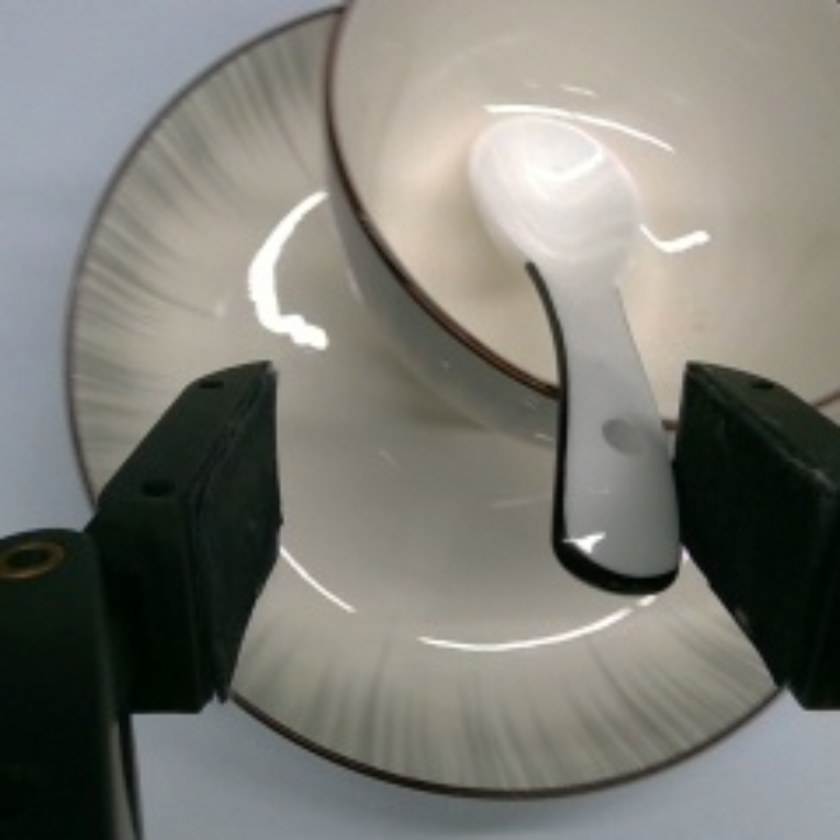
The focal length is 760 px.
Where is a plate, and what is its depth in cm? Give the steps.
Pixel: (484, 680)
Edge pixels: (140, 141), (568, 789)
Size in the image = √((568 - 140)² + (789 - 141)²) = 777 px
Physical size ≈ 15.7 cm
Distance from the camera = focal length × physical size / size in the image = 760 × 15.7 / 777 = 15.4 cm
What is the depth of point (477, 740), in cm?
15.2
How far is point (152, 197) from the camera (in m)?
0.165
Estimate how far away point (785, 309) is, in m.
0.156
